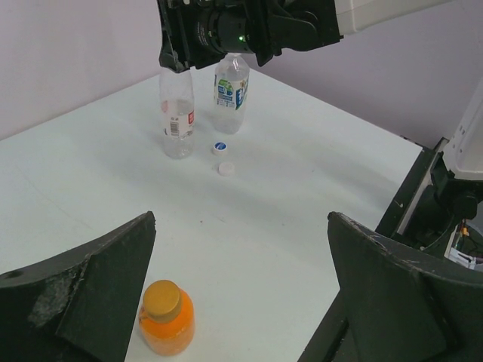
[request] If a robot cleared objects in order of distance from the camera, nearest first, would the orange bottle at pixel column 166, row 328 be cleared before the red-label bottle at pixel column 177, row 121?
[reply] yes
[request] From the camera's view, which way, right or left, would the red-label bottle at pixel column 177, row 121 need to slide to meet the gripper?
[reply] right
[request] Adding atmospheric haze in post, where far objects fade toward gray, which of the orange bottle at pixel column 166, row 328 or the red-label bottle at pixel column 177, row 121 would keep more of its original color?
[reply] the orange bottle
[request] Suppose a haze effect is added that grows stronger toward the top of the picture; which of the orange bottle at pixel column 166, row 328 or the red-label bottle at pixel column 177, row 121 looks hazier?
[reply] the red-label bottle
